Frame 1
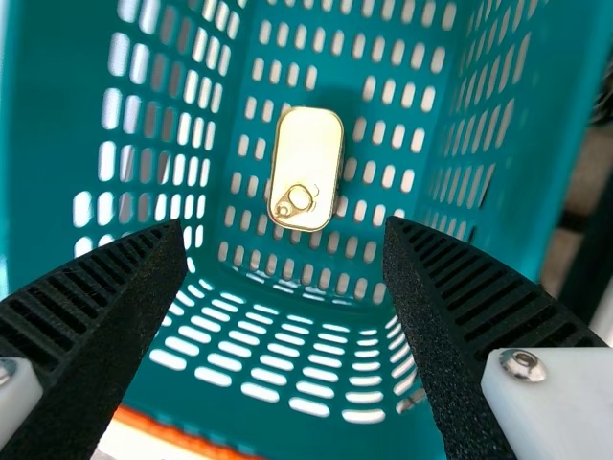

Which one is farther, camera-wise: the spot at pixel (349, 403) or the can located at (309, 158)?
can located at (309, 158)

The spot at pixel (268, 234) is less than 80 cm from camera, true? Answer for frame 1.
yes

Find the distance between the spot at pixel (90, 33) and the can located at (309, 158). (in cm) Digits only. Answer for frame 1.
17.2

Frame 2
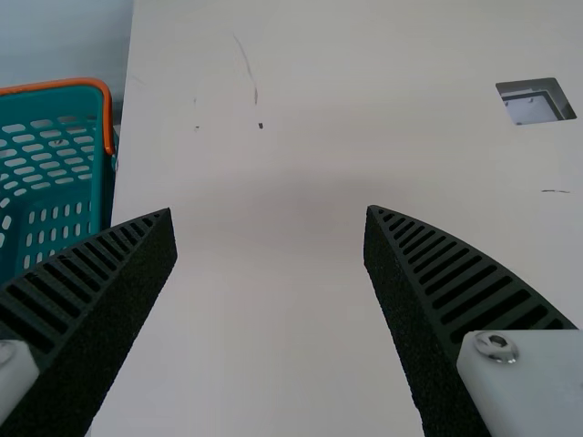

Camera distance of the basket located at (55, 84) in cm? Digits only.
40.7

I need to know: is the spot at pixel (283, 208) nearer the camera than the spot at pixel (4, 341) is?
no

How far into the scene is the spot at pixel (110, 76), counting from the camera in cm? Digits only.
57.9

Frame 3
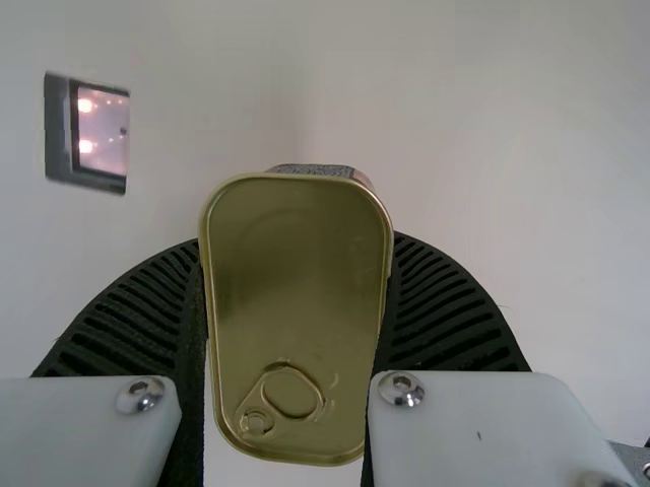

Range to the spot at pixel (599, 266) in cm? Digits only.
22.1

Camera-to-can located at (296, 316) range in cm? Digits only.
11.8

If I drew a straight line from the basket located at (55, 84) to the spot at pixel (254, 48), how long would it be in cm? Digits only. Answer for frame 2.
24.1

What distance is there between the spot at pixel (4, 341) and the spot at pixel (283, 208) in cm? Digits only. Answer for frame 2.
22.9

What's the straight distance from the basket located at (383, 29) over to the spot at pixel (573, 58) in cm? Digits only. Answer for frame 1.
23.1

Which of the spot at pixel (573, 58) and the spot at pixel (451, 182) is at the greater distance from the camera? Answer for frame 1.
spot at pixel (451, 182)

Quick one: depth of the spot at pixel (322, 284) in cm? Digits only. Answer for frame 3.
11.5

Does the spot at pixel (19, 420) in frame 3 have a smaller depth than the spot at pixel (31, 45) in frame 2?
yes

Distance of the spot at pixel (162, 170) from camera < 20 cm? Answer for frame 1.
no

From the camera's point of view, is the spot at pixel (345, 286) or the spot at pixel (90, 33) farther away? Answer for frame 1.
spot at pixel (345, 286)

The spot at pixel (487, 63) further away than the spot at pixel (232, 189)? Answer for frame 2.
yes

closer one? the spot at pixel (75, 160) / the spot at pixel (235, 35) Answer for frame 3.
spot at pixel (235, 35)

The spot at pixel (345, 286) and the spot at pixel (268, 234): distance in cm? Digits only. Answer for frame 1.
9.3

